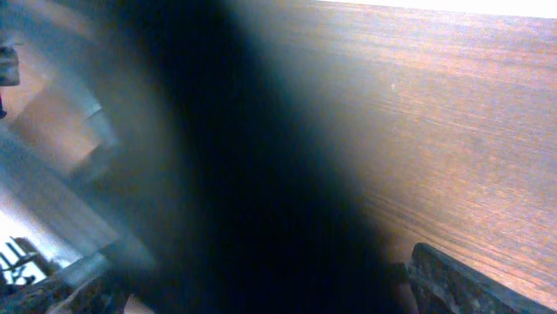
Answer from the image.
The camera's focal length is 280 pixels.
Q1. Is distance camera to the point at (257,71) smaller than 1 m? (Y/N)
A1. Y

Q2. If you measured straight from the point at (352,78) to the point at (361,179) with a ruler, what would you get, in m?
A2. The direct distance between the point at (352,78) and the point at (361,179) works out to 0.197 m.

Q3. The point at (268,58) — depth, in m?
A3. Relative to the camera, the point at (268,58) sits at a depth of 0.603 m.

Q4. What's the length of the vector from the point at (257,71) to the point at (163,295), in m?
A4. Between the point at (257,71) and the point at (163,295), the distance is 0.441 m.

